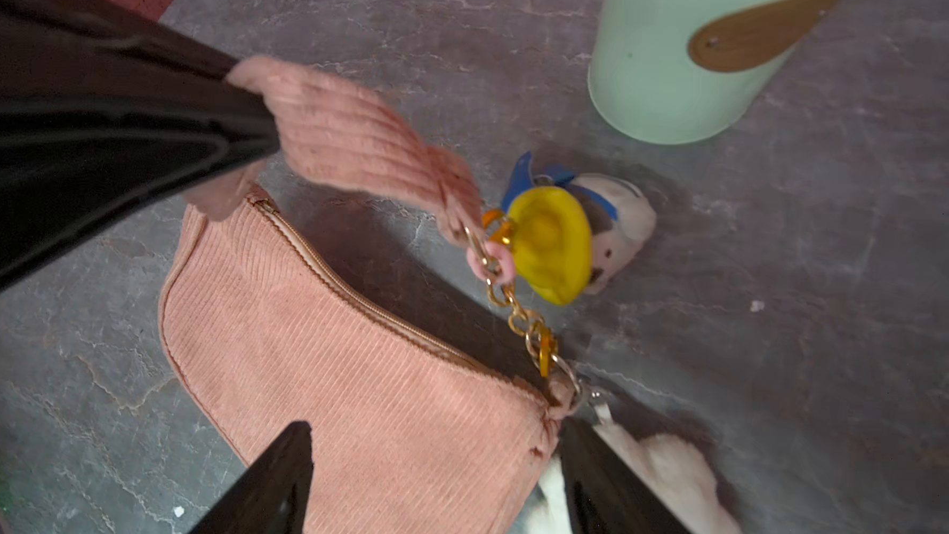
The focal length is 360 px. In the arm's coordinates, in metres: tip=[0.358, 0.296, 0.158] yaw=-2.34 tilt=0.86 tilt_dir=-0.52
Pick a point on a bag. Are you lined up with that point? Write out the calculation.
Bag: at (435, 436)
Spot straight below the gripper: (485, 414)
Error right in the image ~ -0.029 m
Error up in the image ~ -0.012 m
Image right, in the arm's axes = (cos(yaw), sin(yaw)) = (cos(-2.34), sin(-2.34)) = (-0.696, -0.718)
Image up, in the arm's axes = (-sin(yaw), cos(yaw)) = (0.718, -0.696)
Move = error right * image right + error up * image up = -0.029 * (-0.696, -0.718) + (-0.012) * (0.718, -0.696) = (0.012, 0.029) m
Target = tip + move = (0.358, 0.296) + (0.012, 0.029) = (0.370, 0.325) m
Length of the move = sqrt(0.012**2 + 0.029**2) = 0.031 m
Lined up (within 0.02 m)? 0.031 >= 0.02, so no
